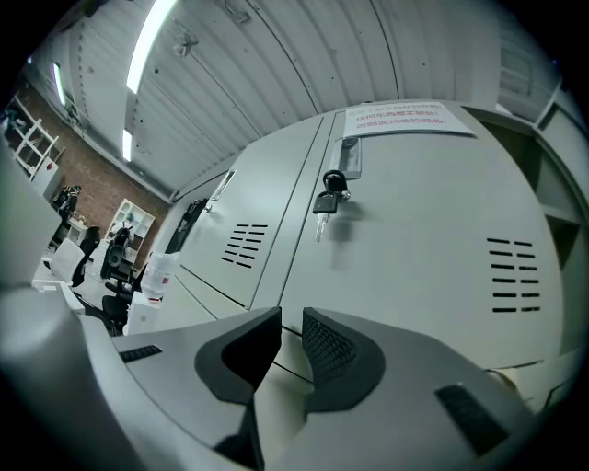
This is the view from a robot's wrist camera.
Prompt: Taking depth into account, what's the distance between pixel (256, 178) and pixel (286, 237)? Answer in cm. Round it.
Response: 16 cm

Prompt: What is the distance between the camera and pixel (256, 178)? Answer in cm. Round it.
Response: 24 cm

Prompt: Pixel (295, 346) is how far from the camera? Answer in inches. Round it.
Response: 3 in

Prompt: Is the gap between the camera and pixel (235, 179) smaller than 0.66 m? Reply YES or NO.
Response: YES

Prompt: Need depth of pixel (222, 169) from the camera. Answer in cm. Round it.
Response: 196 cm

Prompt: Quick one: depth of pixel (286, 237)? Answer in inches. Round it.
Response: 5 in

